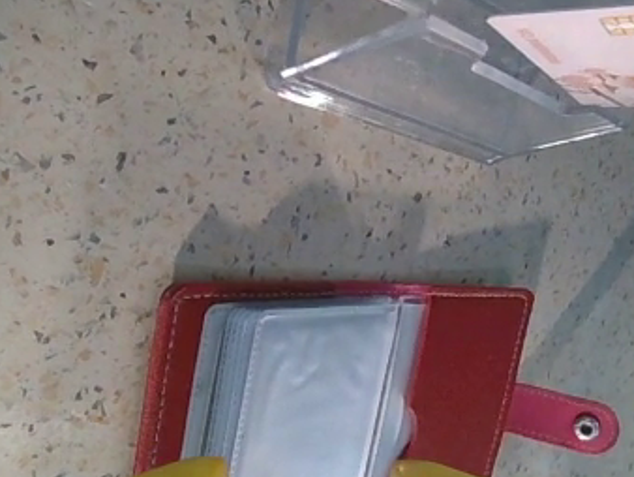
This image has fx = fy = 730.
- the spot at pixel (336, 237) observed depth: 0.211 meters
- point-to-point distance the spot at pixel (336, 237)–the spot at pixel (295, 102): 0.043 meters
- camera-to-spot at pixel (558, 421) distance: 0.290 meters
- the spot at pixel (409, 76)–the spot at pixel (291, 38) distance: 0.032 meters
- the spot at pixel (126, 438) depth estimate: 0.177 meters
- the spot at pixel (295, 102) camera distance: 0.189 meters
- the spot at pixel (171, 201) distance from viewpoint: 0.171 meters
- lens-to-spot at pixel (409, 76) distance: 0.187 meters
